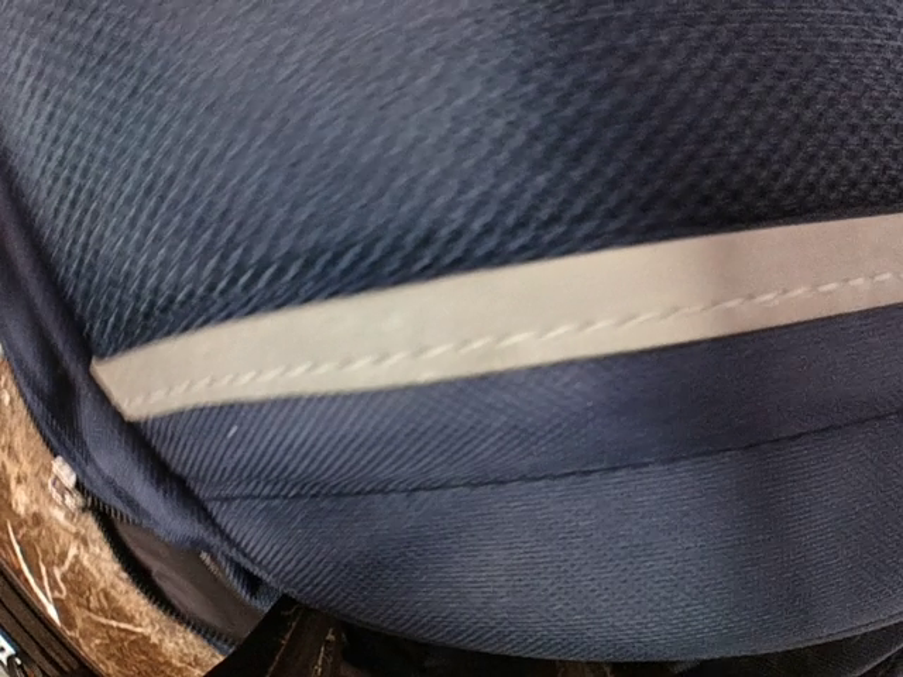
<question>Which side edge, right or left, would the zip slider leave the frame through if it took the shortest horizontal path out?
(A) left
(B) right</question>
<answer>(A) left</answer>
<question>Cutting the print down the middle and keeping only the left piece, would you still have most of the zip slider?
(A) no
(B) yes</question>
<answer>(B) yes</answer>
